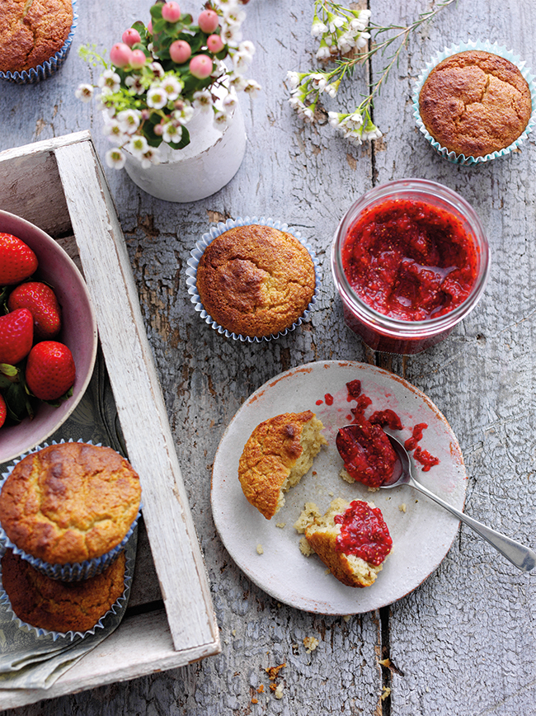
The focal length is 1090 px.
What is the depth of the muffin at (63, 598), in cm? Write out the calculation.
Endpoints: (3, 585), (124, 588)
Physical span ≈ 6.5 cm
Span in pixels = √((124 - 3)² + (588 - 585)²) = 121 px
Distance from the camera = focal length · physical span / span in pixels = 1090 · 6.5 / 121 = 58.6 cm
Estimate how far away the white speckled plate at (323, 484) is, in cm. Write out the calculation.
Endpoints: (211, 486), (467, 486)
Physical span ≈ 14.9 cm
Span in pixels = 467 - 211 = 256 px
Distance from the camera = focal length · physical span / span in pixels = 1090 · 14.9 / 256 = 63.4 cm
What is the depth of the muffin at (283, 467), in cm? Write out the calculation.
Endpoints: (312, 411), (247, 499)
Physical span ≈ 6.2 cm
Span in pixels = √((312 - 247)² + (499 - 411)²) = 109 px
Distance from the camera = focal length · physical span / span in pixels = 1090 · 6.2 / 109 = 62.0 cm
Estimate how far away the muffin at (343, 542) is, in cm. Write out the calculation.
Endpoints: (299, 543), (392, 543)
Physical span ≈ 5.3 cm
Span in pixels = 392 - 299 = 93 px
Distance from the camera = focal length · physical span / span in pixels = 1090 · 5.3 / 93 = 62.1 cm
